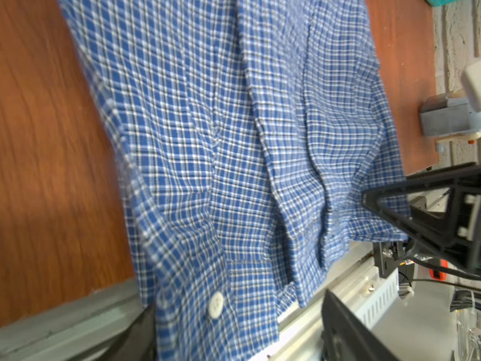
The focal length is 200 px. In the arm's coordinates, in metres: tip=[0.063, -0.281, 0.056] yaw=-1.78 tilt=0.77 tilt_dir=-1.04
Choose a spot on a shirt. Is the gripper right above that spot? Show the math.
Shirt: pixel (237, 93)
Spot straight below the gripper: (203, 271)
Offset right in the image ≈ 0.015 m
Offset up in the image ≈ 0.107 m
Image right, in the arm's axes = (cos(yaw), sin(yaw)) = (cos(-1.78), sin(-1.78)) = (-0.208, -0.978)
Image up, in the arm's axes = (-sin(yaw), cos(yaw)) = (0.978, -0.208)
Move = offset right · image right + offset up · image up = 0.015 · (-0.208, -0.978) + 0.107 · (0.978, -0.208) = (0.102, -0.037) m
New position = tip + move = (0.063, -0.281) + (0.102, -0.037) = (0.165, -0.318) m
Length of the move = √(0.102² + (-0.037)²) = 0.109 m
Lined up (within 0.02 m)? 0.109 ≥ 0.02, so no
